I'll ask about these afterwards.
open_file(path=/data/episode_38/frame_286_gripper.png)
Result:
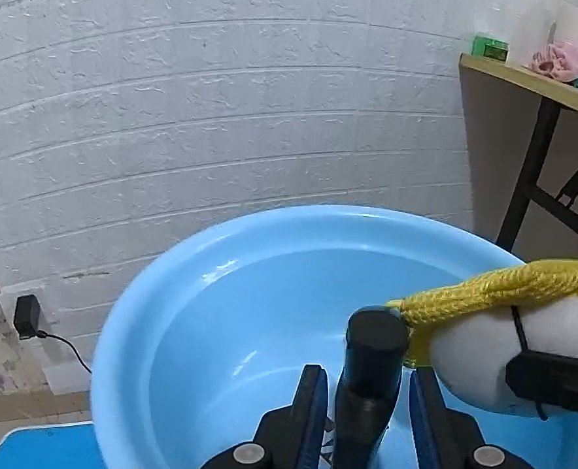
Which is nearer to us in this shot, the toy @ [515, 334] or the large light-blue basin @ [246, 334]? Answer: The toy is in front.
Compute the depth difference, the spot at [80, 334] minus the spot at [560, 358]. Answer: It's 60.9 centimeters farther away.
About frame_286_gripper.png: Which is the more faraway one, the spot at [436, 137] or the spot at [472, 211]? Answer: It's the spot at [472, 211].
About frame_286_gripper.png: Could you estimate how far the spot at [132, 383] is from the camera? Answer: I'd say 16.4 centimeters.
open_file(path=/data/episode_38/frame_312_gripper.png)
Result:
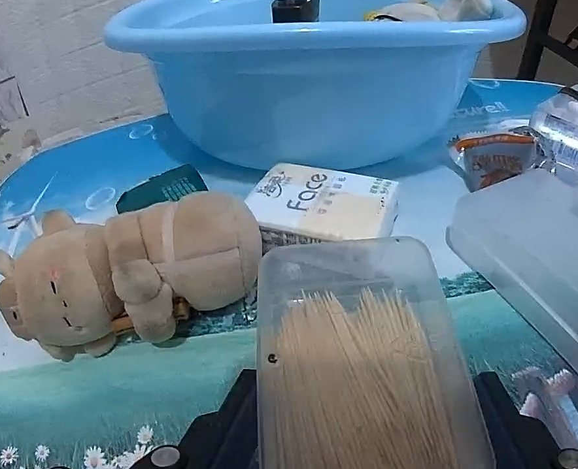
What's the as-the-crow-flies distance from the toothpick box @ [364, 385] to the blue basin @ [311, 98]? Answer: Straight line: 12.1 centimeters.
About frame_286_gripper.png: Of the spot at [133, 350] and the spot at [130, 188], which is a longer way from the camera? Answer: It would be the spot at [130, 188].
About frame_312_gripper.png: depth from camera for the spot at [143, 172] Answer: The depth is 24.8 centimeters.
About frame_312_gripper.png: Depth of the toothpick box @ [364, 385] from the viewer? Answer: Approximately 10.1 centimeters.
